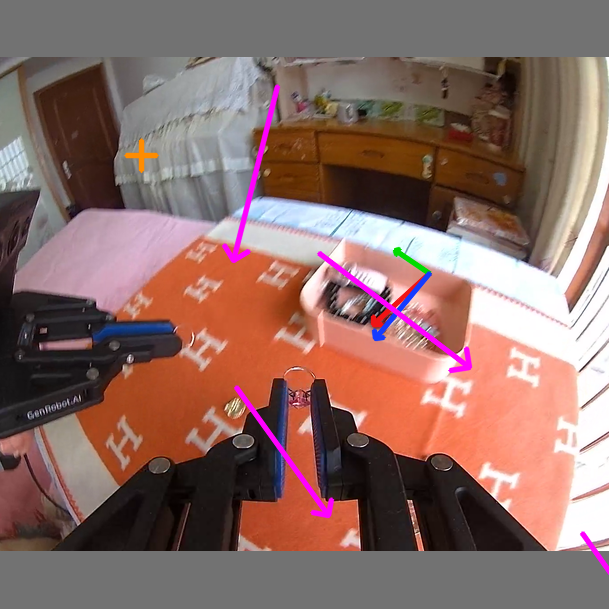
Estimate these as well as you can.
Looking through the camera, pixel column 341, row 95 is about 1.220 meters away.
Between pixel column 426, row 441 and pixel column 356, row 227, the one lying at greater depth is pixel column 356, row 227.
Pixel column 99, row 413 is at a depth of 0.245 meters.
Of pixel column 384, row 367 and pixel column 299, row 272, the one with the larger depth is pixel column 299, row 272.
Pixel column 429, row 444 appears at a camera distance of 0.200 meters.
